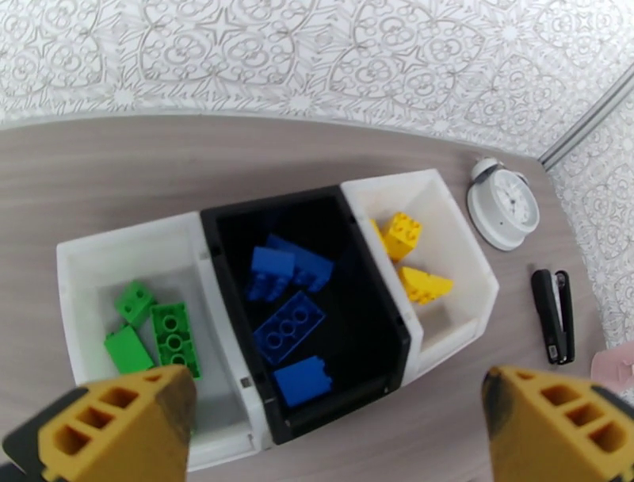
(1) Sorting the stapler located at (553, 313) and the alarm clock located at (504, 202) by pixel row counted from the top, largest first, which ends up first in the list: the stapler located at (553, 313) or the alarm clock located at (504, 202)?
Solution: the stapler
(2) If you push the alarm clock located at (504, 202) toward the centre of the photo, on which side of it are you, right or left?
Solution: right
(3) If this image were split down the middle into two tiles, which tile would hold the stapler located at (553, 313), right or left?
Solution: right
